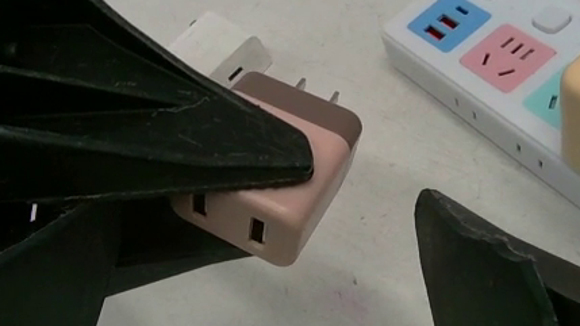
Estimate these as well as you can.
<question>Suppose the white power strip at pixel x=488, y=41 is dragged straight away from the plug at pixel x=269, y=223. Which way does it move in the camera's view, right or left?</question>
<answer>Right.</answer>
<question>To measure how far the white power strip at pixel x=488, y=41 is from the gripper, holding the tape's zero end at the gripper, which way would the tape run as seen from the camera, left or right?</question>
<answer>Right.</answer>
